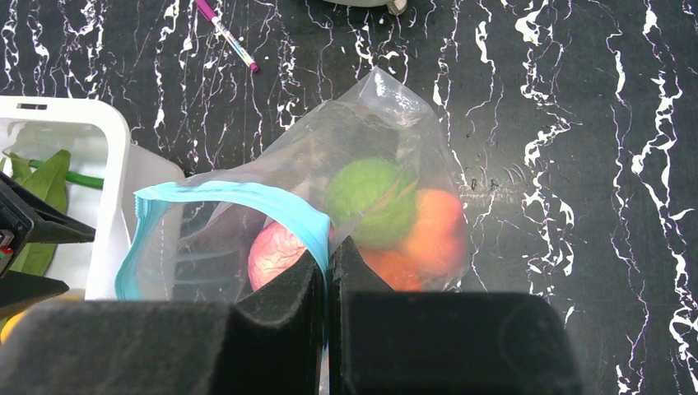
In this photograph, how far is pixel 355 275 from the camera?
10.0 centimetres

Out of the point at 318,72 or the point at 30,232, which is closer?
the point at 30,232

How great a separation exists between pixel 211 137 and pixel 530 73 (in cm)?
39.8

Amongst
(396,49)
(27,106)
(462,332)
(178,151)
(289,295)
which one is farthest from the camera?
(178,151)

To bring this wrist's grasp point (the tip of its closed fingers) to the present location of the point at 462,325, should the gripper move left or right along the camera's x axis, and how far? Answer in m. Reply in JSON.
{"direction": "right", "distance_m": 0.018}

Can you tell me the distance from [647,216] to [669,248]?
37mm

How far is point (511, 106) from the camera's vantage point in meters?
0.405

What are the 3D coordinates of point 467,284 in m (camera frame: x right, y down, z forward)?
(0.129, 0.091, 0.390)

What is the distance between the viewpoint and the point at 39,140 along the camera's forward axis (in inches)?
16.31

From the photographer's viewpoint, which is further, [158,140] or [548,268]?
[158,140]

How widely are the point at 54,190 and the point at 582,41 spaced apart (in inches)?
26.60

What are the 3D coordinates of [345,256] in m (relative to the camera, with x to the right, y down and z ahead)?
(-0.001, 0.018, 0.118)

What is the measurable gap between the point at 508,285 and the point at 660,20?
0.336m

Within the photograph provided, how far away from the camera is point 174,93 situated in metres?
0.483

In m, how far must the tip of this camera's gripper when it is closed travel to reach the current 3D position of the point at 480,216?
0.291

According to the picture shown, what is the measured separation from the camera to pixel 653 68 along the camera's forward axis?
38.3 cm

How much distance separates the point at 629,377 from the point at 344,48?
477mm

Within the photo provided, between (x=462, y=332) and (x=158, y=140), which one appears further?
(x=158, y=140)

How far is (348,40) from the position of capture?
17.65 inches

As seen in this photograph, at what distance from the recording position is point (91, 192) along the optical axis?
484mm

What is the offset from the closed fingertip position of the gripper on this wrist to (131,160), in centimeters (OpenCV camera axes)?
(-20.4, -5.7, 19.5)

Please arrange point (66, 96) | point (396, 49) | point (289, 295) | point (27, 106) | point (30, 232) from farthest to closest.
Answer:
point (66, 96) → point (396, 49) → point (27, 106) → point (30, 232) → point (289, 295)

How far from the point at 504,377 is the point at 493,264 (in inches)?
15.39

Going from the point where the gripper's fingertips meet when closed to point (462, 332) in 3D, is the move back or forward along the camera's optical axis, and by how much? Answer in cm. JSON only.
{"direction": "back", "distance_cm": 11.8}

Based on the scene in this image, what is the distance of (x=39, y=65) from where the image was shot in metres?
0.529

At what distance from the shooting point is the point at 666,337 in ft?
1.155

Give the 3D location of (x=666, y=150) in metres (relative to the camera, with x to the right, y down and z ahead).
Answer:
(0.334, -0.054, 0.372)
